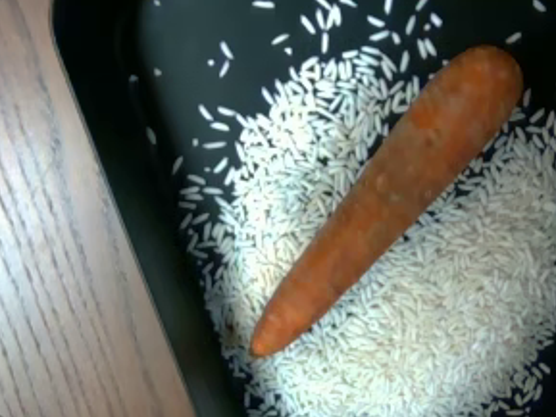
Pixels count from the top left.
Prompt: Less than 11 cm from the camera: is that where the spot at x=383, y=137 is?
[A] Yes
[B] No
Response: B

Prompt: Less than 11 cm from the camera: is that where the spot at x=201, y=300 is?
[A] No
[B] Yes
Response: A

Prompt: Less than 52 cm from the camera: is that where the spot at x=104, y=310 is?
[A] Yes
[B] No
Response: A

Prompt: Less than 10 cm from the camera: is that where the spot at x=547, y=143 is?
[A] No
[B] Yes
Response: A

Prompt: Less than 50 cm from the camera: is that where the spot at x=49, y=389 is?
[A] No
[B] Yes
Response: B

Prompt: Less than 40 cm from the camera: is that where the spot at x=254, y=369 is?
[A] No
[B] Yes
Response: B

